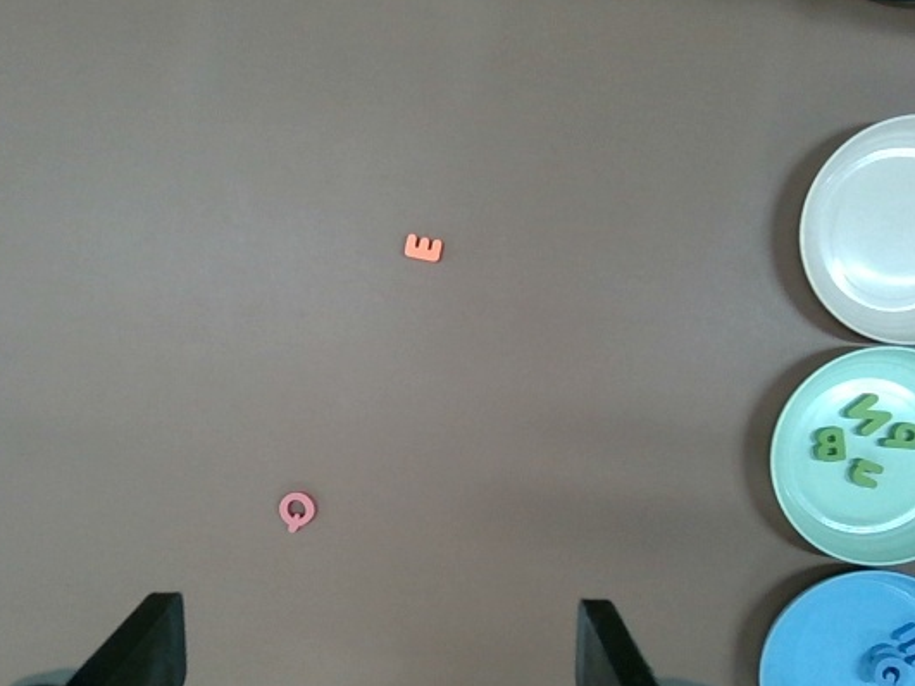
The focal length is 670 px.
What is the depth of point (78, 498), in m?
0.640
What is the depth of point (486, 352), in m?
0.620
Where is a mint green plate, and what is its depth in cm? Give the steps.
Position in the image: (872, 435)
Endpoints: (870, 349), (870, 564)
Size in the image = 564 - 349 = 215 px
Physical size ≈ 19.6 cm
Distance = focal length × physical size / size in the image = 670 × 19.6 / 215 = 61.1 cm
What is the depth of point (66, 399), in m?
0.634
